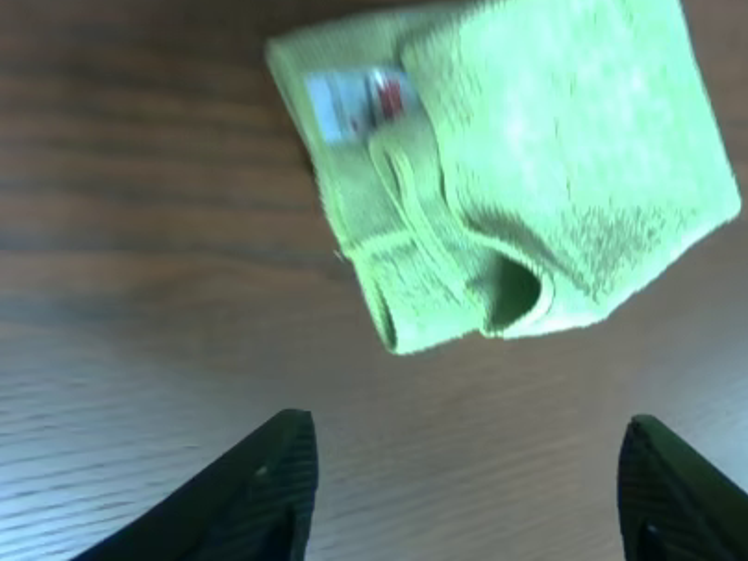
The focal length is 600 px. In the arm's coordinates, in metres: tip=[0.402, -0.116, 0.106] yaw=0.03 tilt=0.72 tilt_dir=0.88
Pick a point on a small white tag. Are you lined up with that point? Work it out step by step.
Small white tag: at (361, 99)
Spot straight below the gripper: (281, 350)
Offset right in the picture: about 0.014 m
Offset up in the picture: about 0.078 m
Picture right, in the arm's axes = (cos(yaw), sin(yaw)) = (cos(0.03), sin(0.03)) = (1.000, 0.030)
Picture up, in the arm's axes = (-sin(yaw), cos(yaw)) = (-0.030, 1.000)
Move = offset right * picture right + offset up * picture up = 0.014 * (1.000, 0.030) + 0.078 * (-0.030, 1.000) = (0.012, 0.078) m
New position = tip + move = (0.402, -0.116) + (0.012, 0.078) = (0.414, -0.038) m
Distance to move = sqrt(0.012^2 + 0.078^2) = 0.079 m
Lined up (within 0.02 m)? 0.079 >= 0.02, so no
